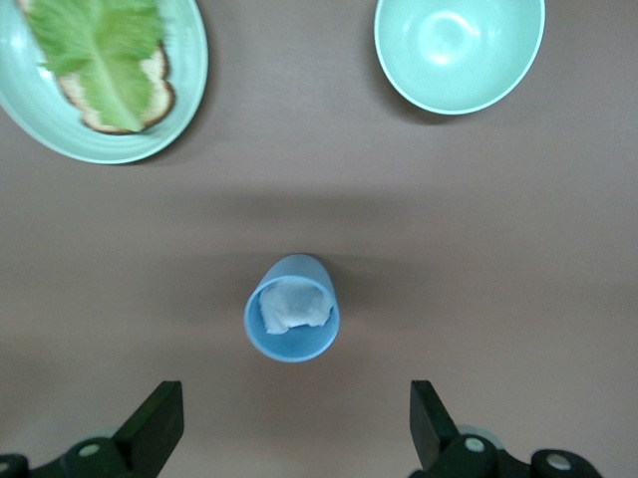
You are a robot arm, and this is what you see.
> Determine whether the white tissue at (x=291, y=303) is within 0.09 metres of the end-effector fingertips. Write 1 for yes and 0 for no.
0
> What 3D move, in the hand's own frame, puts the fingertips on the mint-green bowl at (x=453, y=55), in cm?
13 centimetres right, 22 centimetres up and 20 centimetres forward
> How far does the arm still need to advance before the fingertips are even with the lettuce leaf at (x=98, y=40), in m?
About 0.18 metres
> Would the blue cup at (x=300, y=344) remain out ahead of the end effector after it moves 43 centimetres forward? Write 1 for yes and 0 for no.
0
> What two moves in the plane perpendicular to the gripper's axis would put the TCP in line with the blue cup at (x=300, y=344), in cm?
1 centimetre left and 5 centimetres down
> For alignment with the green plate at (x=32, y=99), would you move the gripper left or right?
Left
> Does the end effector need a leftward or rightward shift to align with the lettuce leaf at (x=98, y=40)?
Left
